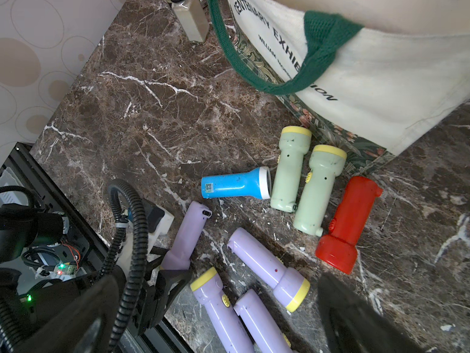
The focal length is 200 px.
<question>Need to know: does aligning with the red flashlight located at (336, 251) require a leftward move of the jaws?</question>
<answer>No.</answer>
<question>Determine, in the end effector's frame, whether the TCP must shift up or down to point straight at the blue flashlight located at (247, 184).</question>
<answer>Down.</answer>
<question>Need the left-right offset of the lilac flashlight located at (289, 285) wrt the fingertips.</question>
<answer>3.7 in right.</answer>
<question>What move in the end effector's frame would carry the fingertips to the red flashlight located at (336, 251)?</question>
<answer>6.0 in right, then 4.6 in down, then 5.1 in forward.</answer>
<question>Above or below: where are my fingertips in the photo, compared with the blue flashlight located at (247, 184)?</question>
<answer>Below.</answer>
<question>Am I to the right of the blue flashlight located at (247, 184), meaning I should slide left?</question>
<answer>No.</answer>
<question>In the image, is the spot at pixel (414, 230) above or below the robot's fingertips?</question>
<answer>Above.</answer>
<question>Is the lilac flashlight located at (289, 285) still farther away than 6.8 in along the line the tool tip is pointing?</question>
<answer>No.</answer>
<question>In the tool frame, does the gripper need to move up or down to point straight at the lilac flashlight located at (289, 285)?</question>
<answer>Down.</answer>
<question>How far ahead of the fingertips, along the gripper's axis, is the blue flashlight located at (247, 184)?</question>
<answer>8.3 in.</answer>
